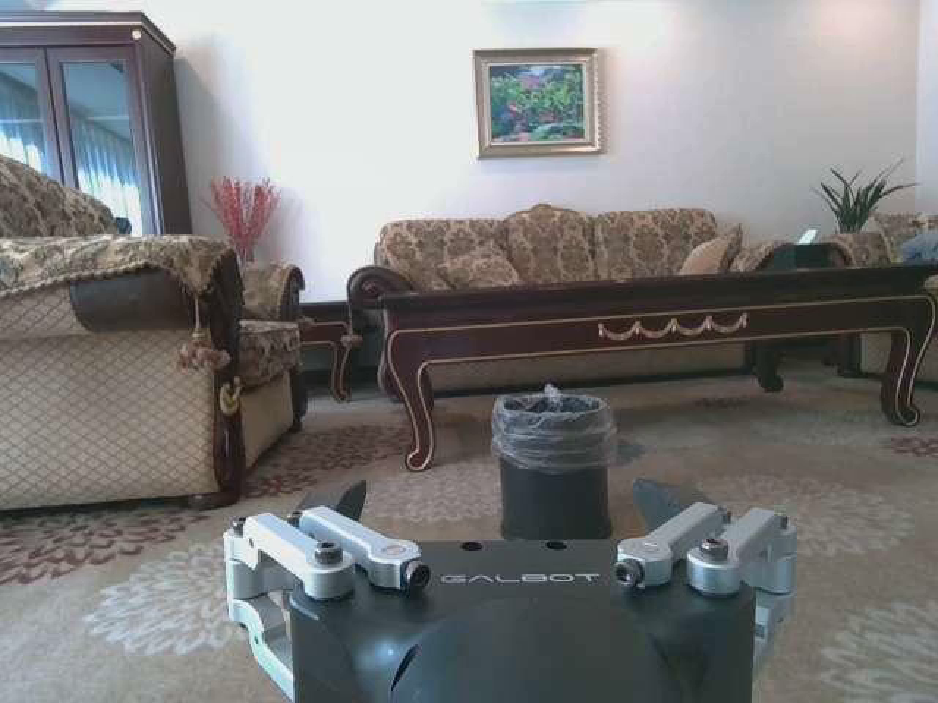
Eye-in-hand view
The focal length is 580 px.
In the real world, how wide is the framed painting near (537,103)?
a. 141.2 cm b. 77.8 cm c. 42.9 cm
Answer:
b.
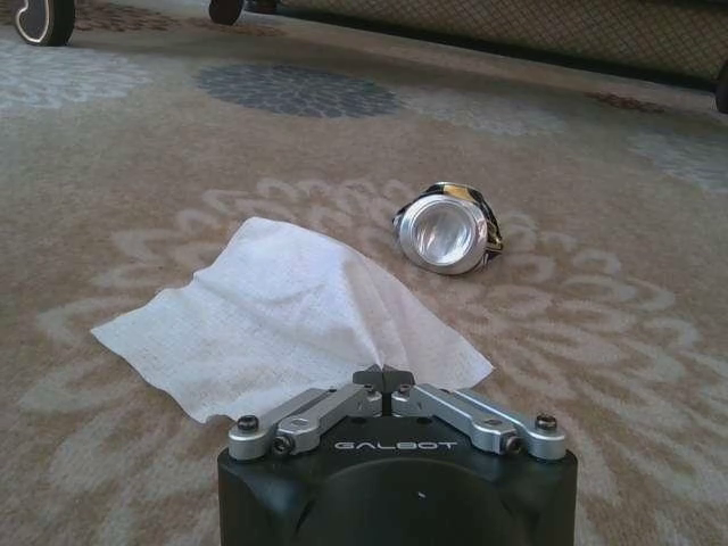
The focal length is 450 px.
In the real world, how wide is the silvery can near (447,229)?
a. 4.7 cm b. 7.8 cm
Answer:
b.
